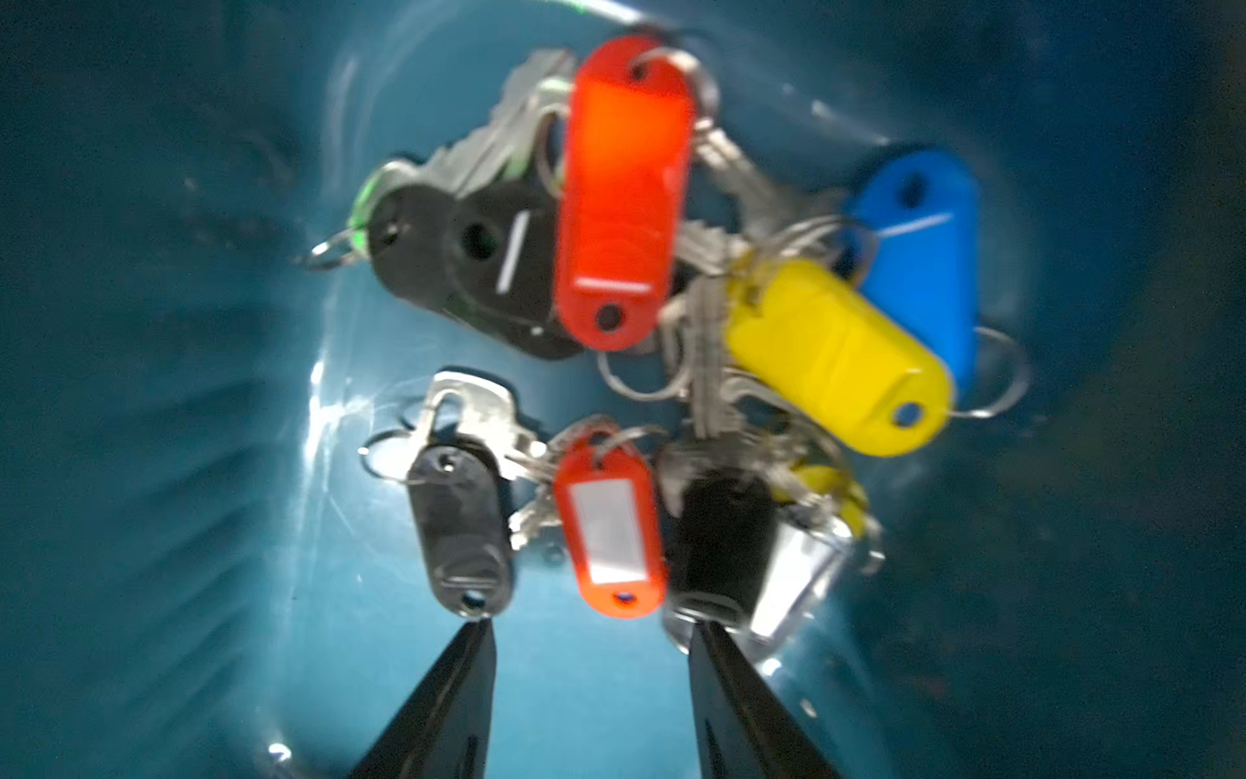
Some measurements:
The yellow-tagged key at pixel (819, 345) stays where it is. Does the black-tagged key at pixel (456, 498) need to be moved left or right to reach it? right
To drag the yellow-tagged key at pixel (819, 345) across to the black-tagged key at pixel (456, 498), does it go up or down in the image? down
Does the red fob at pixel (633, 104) lie farther from the camera than the black-tagged key at pixel (456, 498), or closer to it? closer
width of the red fob less than 40 millimetres? Answer yes or no. yes
Compared with the black-tagged key at pixel (456, 498), is the red fob down or up in the picture? up
